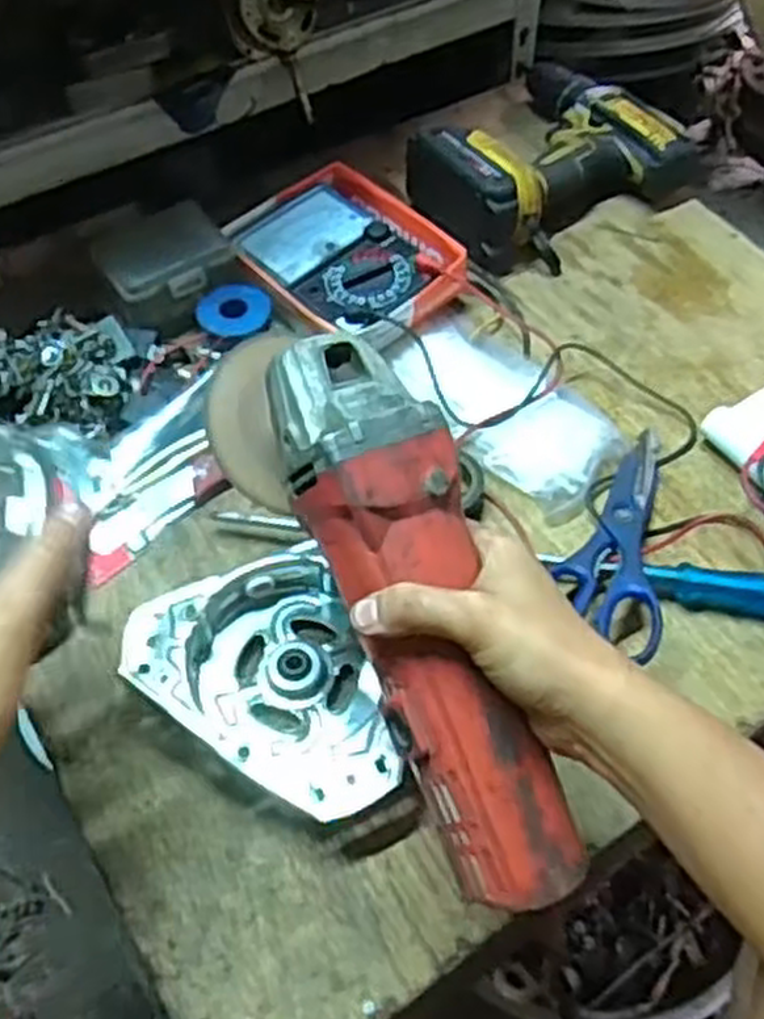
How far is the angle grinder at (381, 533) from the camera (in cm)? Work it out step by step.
Edges: (260, 335), (574, 890)
Actual span ≈ 28.4 cm
Span in the image = √((574 - 260)² + (890 - 335)²) = 638 px
Focal length ≈ 990 px
Depth = focal length × actual span / span in the image = 990 × 28.4 / 638 = 44.1 cm
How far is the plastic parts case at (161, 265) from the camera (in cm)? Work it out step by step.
Edges: (115, 298), (227, 238)
Actual span ≈ 9.8 cm
Span in the image = √((227 - 115)² + (298 - 238)²) = 127 px
Depth = focal length × actual span / span in the image = 990 × 9.8 / 127 = 76.4 cm
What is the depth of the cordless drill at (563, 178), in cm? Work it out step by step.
Edges: (444, 232), (656, 109)
Actual span ≈ 20.9 cm
Span in the image = √((656 - 444)² + (232 - 109)²) = 245 px
Depth = focal length × actual span / span in the image = 990 × 20.9 / 245 = 84.5 cm
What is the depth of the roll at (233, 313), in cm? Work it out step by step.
Edges: (193, 313), (273, 313)
Actual span ≈ 6.0 cm
Span in the image = 273 - 193 = 80 px
Depth = focal length × actual span / span in the image = 990 × 6.0 / 80 = 74.2 cm
